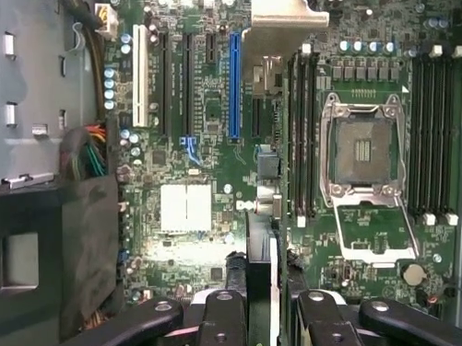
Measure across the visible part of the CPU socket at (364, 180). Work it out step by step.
Physical size ≈ 13.7 cm
Edge pixels: (357, 104), (373, 264)
Apparent size = √((373 − 357)² + (264 − 104)²) = 161 px
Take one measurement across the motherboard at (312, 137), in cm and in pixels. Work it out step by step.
Physical size ≈ 30.4 cm
Edge pixels: (118, 136), (458, 139)
Apparent size = √((458 − 118)² + (139 − 136)²) = 340 px
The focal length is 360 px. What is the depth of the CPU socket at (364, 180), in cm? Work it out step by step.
Distance from the camera = focal length × physical size ÷ apparent size = 360 × 13.7 ÷ 161 = 30.6 cm
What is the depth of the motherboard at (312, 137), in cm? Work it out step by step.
Distance from the camera = focal length × physical size ÷ apparent size = 360 × 30.4 ÷ 340 = 32.2 cm
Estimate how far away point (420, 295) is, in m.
0.333
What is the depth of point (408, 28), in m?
0.323
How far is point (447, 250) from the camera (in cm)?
33.5
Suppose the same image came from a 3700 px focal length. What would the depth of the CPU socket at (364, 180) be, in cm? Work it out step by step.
Distance from the camera = focal length × physical size ÷ apparent size = 3700 × 13.7 ÷ 161 = 314.8 cm
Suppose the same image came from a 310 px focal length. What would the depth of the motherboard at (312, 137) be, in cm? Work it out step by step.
Distance from the camera = focal length × physical size ÷ apparent size = 310 × 30.4 ÷ 340 = 27.7 cm
